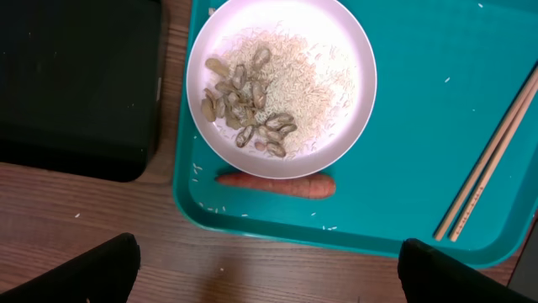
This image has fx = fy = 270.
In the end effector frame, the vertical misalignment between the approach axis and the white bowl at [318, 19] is 0.07 m up.
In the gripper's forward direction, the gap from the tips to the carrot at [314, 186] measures 0.17 m.
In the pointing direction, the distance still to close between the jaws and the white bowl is 0.23 m.
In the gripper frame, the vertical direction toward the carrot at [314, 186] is down.
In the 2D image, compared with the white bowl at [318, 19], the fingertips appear lower.
